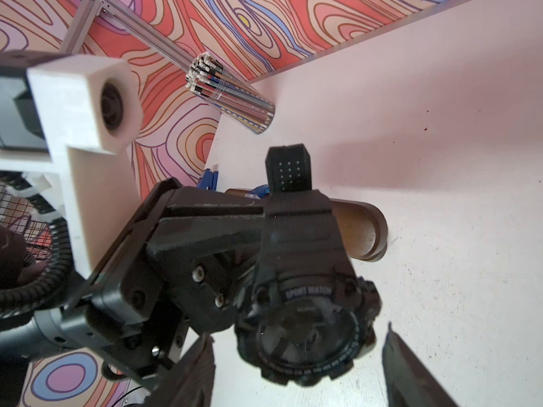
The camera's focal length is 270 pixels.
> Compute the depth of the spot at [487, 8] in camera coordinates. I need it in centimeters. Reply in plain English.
The spot at [487, 8] appears at a camera distance of 35.1 centimeters.
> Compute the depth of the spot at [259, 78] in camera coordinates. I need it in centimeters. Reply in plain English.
The estimated depth of the spot at [259, 78] from the camera is 78.8 centimeters.
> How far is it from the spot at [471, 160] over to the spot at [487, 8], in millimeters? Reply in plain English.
The distance separating the spot at [471, 160] and the spot at [487, 8] is roughly 221 millimeters.
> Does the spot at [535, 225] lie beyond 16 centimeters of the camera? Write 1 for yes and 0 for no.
1
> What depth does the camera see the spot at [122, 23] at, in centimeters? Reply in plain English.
Looking through the camera, the spot at [122, 23] is about 72.8 centimeters away.
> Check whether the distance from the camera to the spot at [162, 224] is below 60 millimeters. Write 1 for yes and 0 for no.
0
